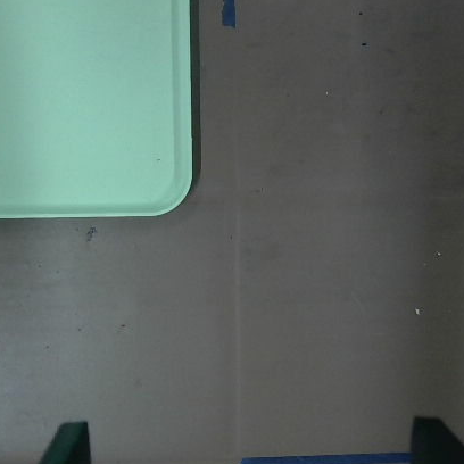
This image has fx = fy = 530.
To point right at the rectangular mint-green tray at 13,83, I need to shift 17 centimetres to the left and 15 centimetres up.
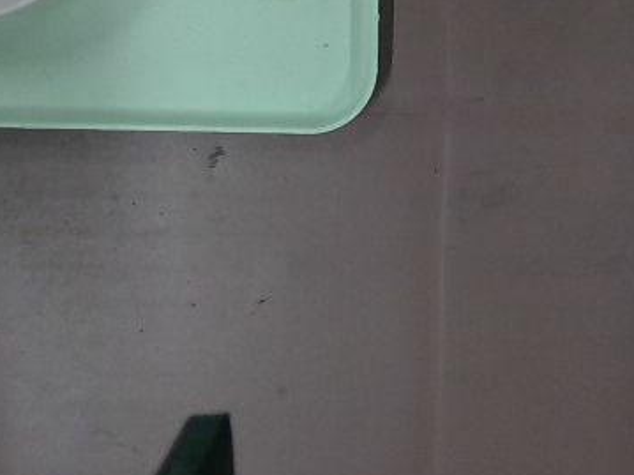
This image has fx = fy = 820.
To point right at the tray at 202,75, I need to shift 12 centimetres to the left and 6 centimetres up.
